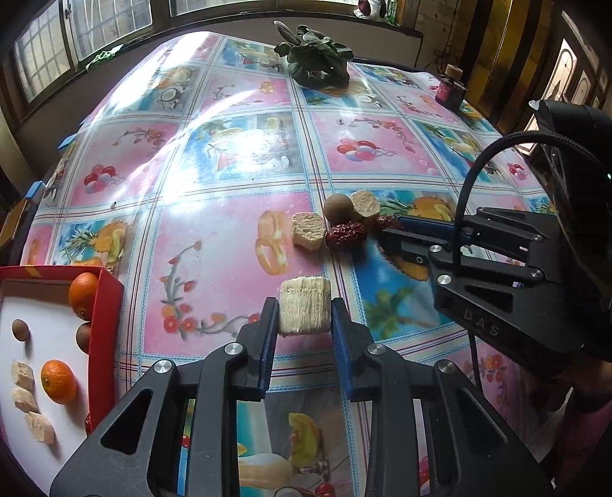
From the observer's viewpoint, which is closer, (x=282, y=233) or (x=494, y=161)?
(x=282, y=233)

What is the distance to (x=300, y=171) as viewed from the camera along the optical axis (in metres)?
0.20

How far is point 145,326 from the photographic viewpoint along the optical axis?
0.13m

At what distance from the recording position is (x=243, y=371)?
0.238ft

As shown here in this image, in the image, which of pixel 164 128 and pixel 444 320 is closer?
pixel 444 320

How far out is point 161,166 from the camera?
207mm

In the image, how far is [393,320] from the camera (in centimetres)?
14.1

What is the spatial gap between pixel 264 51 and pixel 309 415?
0.57 meters

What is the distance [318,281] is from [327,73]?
375 mm

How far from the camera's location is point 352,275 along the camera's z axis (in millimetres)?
156

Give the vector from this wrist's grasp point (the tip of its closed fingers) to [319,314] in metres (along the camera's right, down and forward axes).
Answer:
(0.008, -0.005, -0.024)

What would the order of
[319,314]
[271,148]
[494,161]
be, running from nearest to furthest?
[319,314]
[271,148]
[494,161]

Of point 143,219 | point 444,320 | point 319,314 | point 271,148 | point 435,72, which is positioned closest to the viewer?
point 319,314

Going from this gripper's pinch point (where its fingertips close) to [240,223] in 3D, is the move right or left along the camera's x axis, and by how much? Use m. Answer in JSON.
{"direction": "left", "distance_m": 0.047}

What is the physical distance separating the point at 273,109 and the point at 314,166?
12.8 centimetres

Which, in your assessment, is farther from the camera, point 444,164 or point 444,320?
point 444,164

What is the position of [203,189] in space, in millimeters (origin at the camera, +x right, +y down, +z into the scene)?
(-88, -54, 190)

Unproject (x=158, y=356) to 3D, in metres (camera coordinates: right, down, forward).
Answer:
(-0.094, 0.069, 0.120)

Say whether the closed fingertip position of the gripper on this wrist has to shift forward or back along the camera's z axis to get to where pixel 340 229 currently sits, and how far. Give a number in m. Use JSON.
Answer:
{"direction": "forward", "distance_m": 0.026}

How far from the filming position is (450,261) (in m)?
0.10

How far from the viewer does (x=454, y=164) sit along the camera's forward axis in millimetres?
233

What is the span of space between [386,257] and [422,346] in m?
0.07

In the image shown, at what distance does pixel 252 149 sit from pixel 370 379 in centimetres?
22.0

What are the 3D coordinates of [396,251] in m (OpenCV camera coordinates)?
(0.064, 0.001, 0.151)

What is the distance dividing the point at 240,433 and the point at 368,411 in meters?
0.07

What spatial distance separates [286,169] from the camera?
204mm

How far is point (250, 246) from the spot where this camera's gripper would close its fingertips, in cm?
6.2
